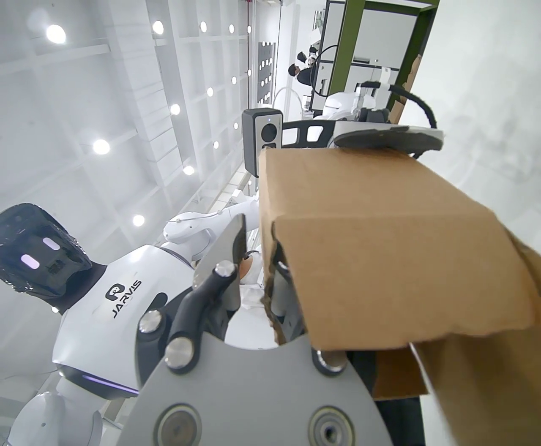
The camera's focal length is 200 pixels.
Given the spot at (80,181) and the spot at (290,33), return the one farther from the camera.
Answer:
the spot at (290,33)
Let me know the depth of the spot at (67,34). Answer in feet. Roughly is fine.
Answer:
~8 feet
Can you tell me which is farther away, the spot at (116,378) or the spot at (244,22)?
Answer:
the spot at (244,22)
